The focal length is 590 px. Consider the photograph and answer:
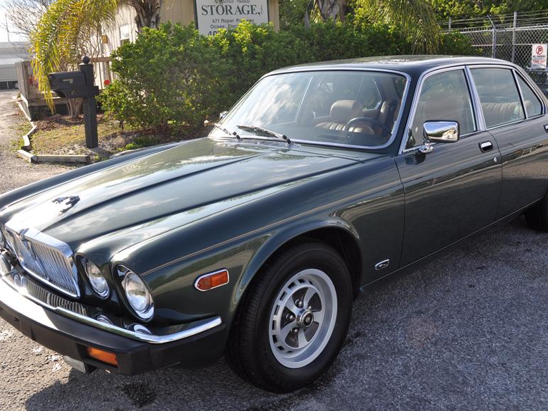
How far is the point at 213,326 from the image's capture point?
8.34 feet

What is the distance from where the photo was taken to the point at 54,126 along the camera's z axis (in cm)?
1355

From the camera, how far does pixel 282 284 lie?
2798mm

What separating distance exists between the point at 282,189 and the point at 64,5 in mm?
10904

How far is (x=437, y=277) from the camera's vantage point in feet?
14.4

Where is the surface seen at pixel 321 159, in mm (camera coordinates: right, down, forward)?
(286, -272, 3483)

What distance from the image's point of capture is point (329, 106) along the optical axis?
396 cm

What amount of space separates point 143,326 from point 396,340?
1.65 m

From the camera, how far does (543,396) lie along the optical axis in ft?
9.36

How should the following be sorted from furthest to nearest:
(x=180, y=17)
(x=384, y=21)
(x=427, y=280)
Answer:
(x=180, y=17) → (x=384, y=21) → (x=427, y=280)

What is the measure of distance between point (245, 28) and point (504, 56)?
8306 mm

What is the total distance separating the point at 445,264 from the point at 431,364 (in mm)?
1609

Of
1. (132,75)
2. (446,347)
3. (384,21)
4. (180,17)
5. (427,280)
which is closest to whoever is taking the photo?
(446,347)

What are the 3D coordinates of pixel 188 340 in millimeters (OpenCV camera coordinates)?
(-360, 572, 2476)

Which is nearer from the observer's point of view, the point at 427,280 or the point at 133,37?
the point at 427,280

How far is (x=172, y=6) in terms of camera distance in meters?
15.0

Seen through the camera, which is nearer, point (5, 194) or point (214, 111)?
point (5, 194)

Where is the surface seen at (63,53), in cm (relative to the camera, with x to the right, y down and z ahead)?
(-434, -312, 1221)

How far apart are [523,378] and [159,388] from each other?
191 cm

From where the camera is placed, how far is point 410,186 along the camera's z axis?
351 centimetres

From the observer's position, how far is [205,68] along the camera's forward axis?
10.3 meters

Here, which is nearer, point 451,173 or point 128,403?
point 128,403

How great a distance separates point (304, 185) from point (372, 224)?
50 centimetres
